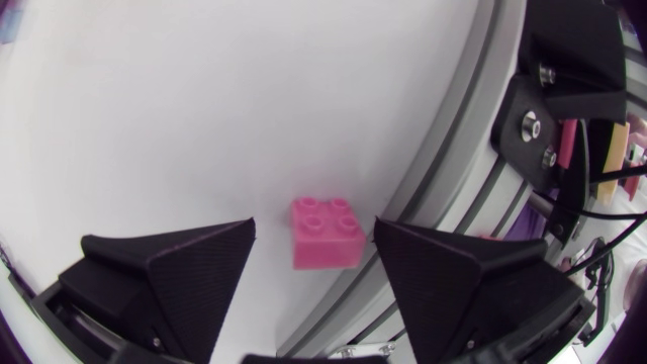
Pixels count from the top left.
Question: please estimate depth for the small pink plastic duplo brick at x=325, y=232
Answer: About 9.6 centimetres.

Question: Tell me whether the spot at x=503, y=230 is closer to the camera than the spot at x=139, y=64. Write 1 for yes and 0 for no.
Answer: 0

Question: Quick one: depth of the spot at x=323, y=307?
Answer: About 15.1 centimetres.

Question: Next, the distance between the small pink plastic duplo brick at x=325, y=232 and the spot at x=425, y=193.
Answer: About 5.2 centimetres.

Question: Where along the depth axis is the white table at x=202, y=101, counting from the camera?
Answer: About 9.3 centimetres.

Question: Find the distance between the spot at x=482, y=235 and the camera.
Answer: About 9.9 centimetres.

